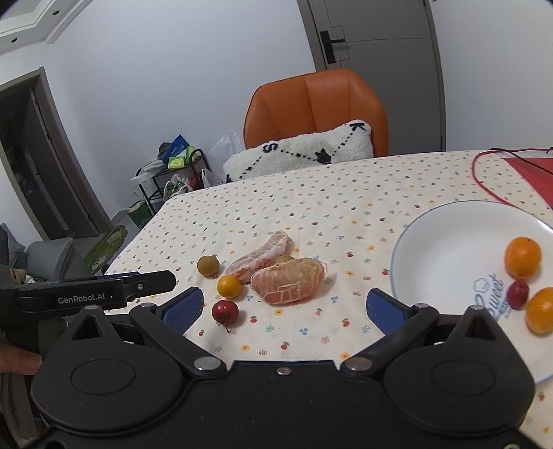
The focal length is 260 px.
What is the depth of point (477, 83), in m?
0.907
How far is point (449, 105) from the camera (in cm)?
134.7
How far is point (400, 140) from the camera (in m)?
1.677
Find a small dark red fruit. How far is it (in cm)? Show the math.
Location: (223, 311)
Edge pixels: (213, 305), (237, 318)
Apparent span = √((237 − 213)² + (318 − 305)²) = 27 px
Physical span ≈ 2.6 cm
Depth = focal length × physical span / apparent span = 260 × 2.6 / 27 = 25.0 cm
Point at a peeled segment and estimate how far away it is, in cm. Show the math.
Location: (290, 281)
Edge pixels: (253, 290), (325, 273)
Apparent span = √((325 − 253)² + (290 − 273)²) = 74 px
Physical span ≈ 7.1 cm
Depth = focal length × physical span / apparent span = 260 × 7.1 / 74 = 24.9 cm
